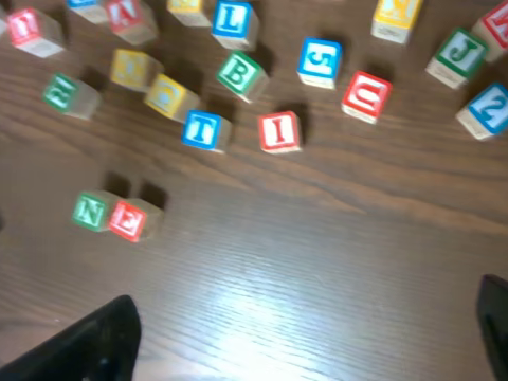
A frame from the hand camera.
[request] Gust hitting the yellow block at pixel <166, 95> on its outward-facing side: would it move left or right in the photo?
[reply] Right.
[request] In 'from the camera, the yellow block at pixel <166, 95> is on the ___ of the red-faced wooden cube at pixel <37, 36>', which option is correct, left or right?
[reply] Right.
